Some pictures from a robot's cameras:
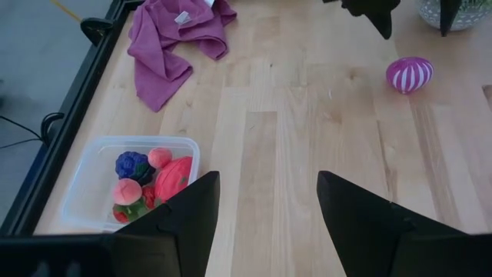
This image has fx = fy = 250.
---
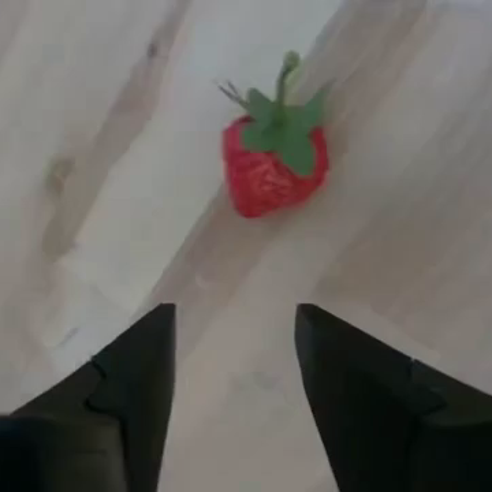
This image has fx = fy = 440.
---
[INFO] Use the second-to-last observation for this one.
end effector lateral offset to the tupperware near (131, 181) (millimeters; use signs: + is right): -158
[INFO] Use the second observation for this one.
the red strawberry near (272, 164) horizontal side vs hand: right
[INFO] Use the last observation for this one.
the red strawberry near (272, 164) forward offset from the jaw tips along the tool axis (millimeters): 40
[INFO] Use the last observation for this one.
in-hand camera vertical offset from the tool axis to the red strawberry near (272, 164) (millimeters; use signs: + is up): 34
